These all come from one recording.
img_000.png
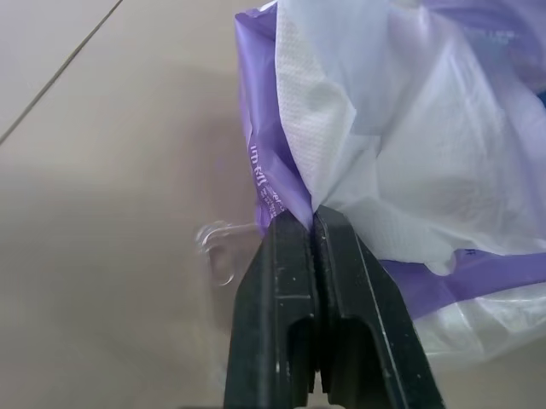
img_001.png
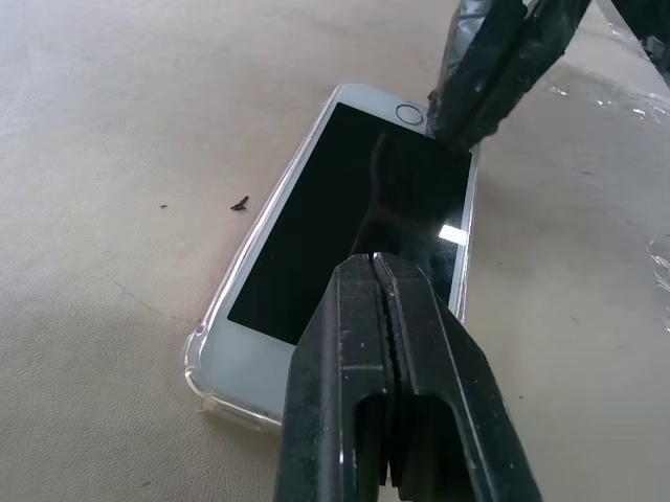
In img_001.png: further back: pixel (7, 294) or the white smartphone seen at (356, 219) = white smartphone seen at (356, 219)
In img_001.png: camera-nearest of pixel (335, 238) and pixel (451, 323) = pixel (451, 323)
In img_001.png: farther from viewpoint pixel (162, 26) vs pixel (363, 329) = pixel (162, 26)
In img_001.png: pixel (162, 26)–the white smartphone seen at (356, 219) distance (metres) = 0.12
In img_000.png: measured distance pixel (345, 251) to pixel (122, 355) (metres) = 0.09
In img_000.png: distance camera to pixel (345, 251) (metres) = 0.07
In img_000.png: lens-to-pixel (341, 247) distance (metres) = 0.07
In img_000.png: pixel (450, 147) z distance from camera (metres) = 0.12
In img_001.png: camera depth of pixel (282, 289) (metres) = 0.10
